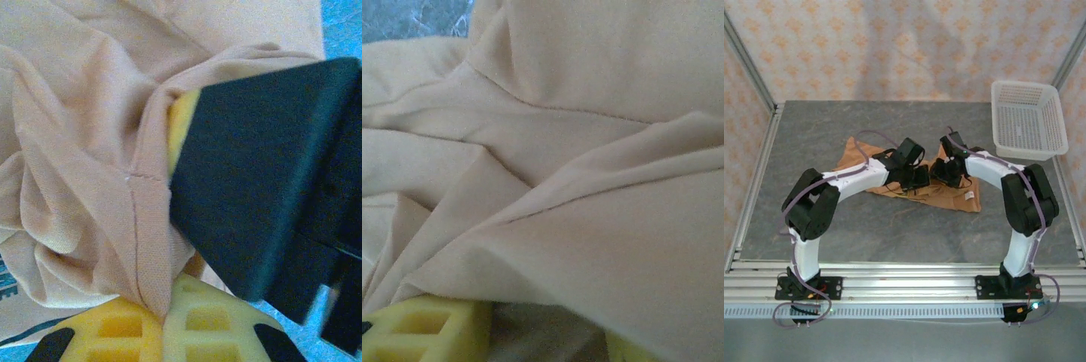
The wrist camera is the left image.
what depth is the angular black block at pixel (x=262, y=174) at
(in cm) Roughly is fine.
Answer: Maybe 7 cm.
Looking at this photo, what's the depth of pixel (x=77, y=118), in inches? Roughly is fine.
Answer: Roughly 4 in from the viewpoint.
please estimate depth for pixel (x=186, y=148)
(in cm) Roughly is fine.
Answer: I'd estimate 8 cm.
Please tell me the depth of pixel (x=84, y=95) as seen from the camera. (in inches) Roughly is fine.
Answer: The camera is 5 in from pixel (x=84, y=95).
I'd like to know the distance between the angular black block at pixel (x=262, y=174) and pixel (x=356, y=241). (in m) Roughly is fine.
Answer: That's roughly 0.02 m.
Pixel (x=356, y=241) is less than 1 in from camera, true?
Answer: nope
